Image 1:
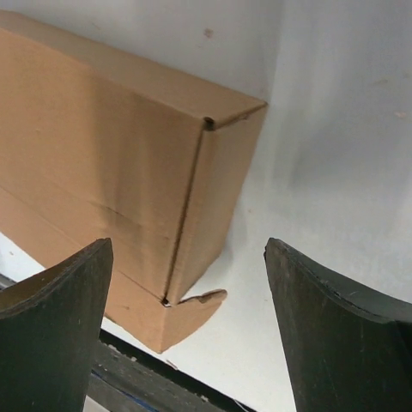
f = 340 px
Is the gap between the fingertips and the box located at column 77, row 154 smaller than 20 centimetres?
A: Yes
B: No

A

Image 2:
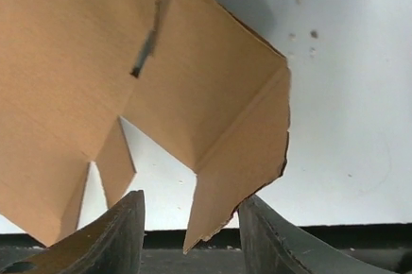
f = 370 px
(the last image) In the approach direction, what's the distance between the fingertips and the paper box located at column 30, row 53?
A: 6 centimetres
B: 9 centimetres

B

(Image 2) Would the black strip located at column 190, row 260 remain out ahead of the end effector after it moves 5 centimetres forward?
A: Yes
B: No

B

